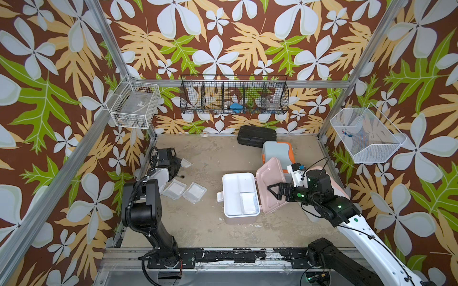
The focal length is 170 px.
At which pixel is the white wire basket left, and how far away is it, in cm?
(132, 107), 85.6 cm
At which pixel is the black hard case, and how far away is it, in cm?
(250, 135), 114.3 cm
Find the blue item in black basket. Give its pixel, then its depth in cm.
(236, 107), 96.2 cm
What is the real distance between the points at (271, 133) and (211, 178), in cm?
49.4
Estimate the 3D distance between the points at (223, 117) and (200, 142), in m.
0.230
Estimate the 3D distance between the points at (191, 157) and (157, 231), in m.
0.616
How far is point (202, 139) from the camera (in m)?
1.215
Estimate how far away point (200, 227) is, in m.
0.848
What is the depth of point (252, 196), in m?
0.833
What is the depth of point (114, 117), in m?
0.777
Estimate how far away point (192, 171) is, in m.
1.044
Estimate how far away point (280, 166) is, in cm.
75.4
